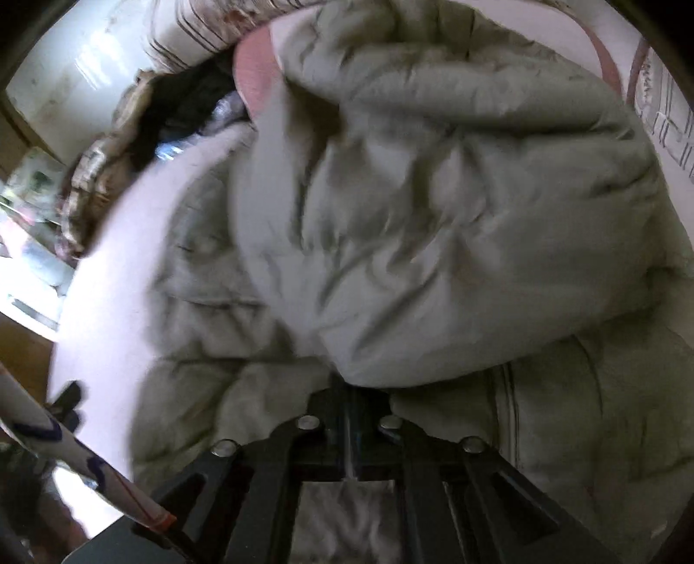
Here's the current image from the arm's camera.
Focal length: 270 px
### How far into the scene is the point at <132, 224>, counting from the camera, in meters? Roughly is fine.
0.37

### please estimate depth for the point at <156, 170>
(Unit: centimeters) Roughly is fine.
43

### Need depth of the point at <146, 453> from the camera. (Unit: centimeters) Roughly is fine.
12

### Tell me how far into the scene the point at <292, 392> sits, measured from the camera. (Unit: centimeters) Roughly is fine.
13

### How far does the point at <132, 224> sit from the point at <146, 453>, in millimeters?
436

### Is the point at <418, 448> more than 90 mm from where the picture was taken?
no

